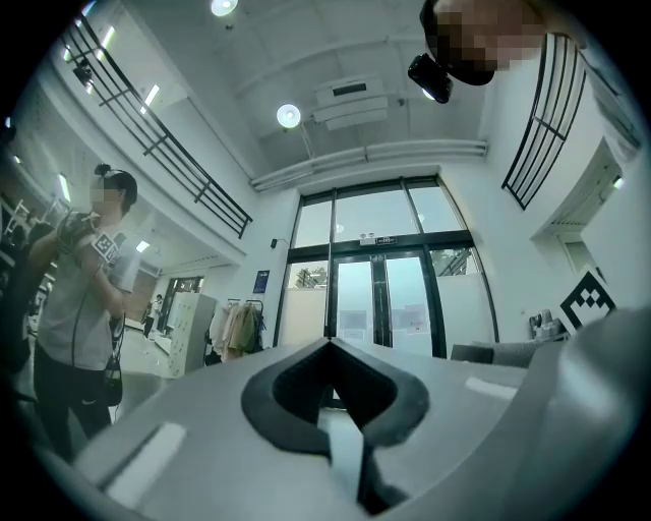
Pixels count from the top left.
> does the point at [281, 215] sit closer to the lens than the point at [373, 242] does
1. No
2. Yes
1
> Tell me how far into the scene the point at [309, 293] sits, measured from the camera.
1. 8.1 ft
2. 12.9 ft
1
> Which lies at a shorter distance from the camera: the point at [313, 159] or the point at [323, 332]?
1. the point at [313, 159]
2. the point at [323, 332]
2
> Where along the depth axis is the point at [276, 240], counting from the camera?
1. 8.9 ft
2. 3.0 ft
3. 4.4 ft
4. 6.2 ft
1
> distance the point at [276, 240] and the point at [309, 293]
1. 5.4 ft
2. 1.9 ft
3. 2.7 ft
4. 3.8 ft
4
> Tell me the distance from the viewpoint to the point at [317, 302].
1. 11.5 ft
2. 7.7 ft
2
